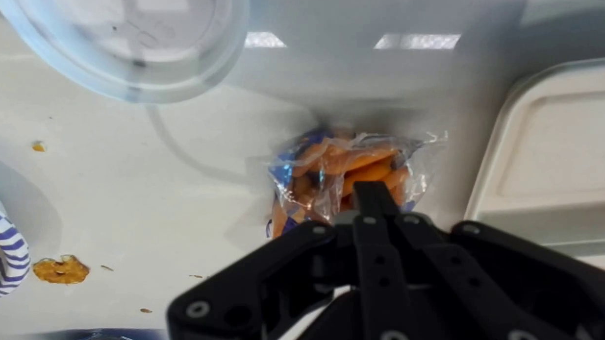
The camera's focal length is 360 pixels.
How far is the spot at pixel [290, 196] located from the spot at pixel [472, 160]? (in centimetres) 11.8 cm.
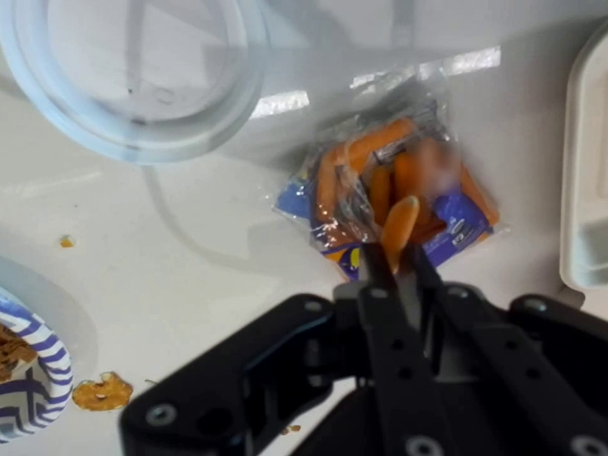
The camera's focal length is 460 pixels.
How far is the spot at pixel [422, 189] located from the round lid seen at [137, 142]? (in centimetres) 12.3 cm.
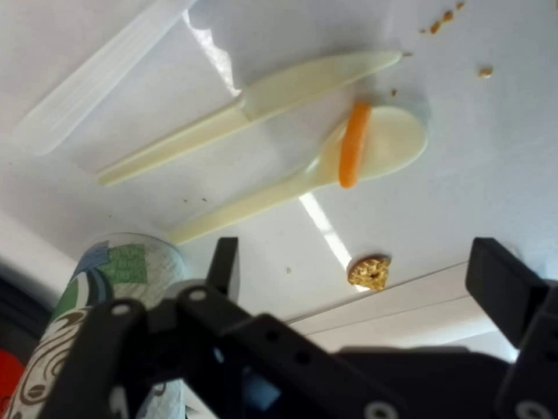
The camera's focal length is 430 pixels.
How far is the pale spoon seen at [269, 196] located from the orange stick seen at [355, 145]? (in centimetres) 5.7 cm.
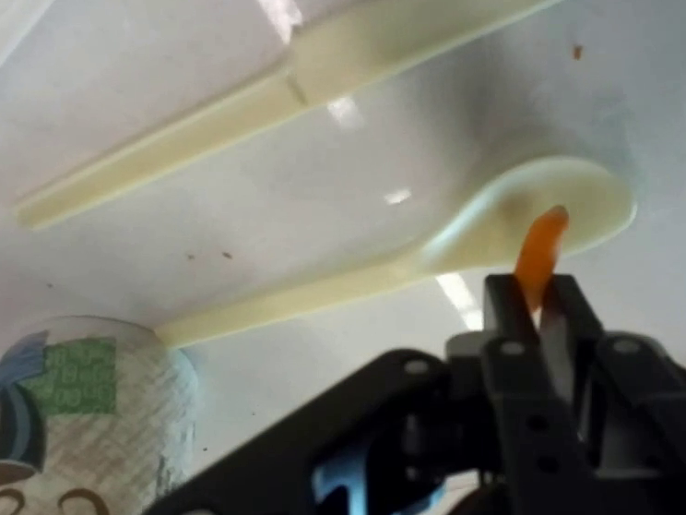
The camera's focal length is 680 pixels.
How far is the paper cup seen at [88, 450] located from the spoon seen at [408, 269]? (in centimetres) 9.6 cm.
